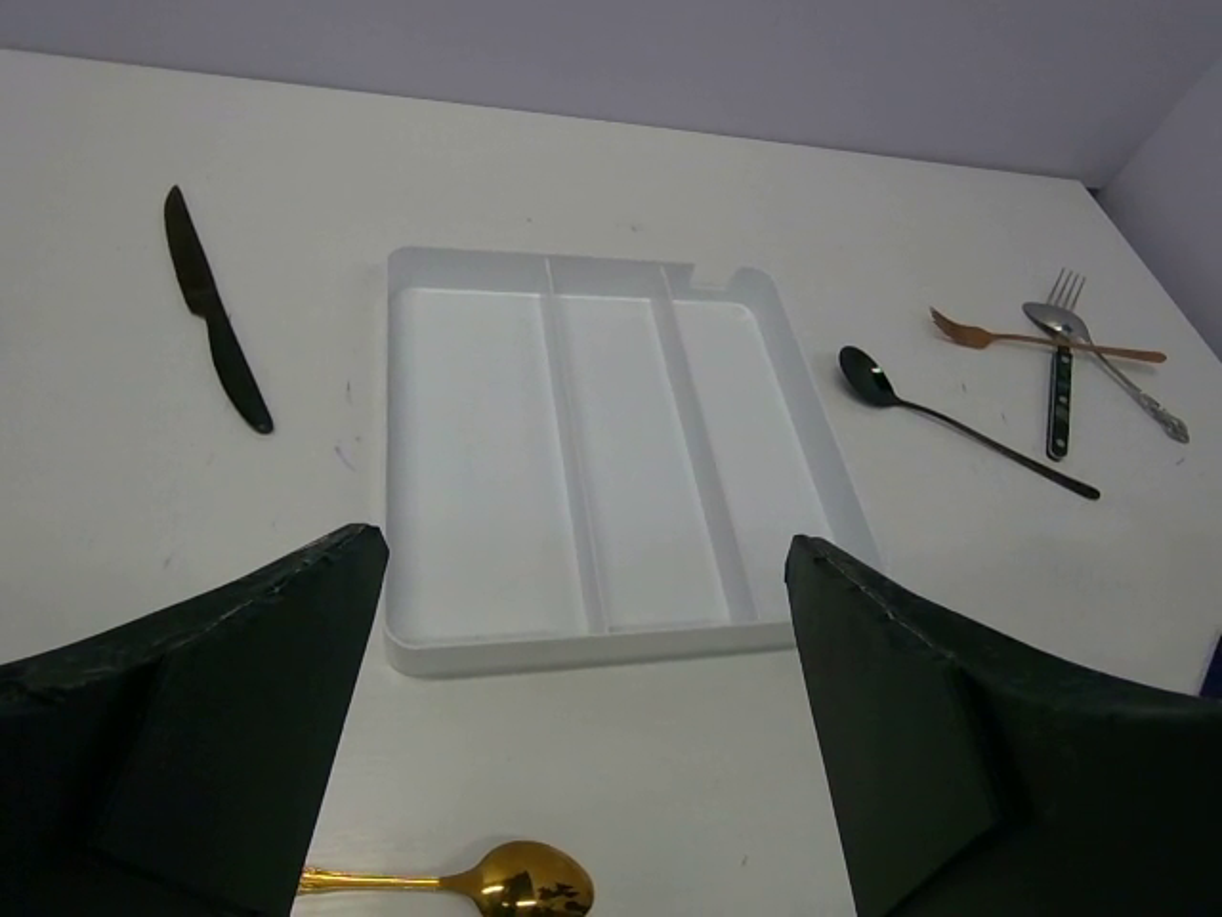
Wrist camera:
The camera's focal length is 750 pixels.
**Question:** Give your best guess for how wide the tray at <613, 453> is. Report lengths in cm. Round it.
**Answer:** Roughly 27 centimeters.

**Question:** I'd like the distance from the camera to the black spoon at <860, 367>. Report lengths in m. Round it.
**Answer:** Somewhere near 0.52 meters.

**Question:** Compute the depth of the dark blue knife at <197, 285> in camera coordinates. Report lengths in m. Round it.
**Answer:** Its depth is about 0.45 meters.

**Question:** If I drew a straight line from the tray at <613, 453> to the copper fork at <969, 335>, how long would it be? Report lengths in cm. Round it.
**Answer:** About 33 centimeters, straight-line.

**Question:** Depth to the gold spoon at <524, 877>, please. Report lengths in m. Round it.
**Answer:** Approximately 0.31 meters.

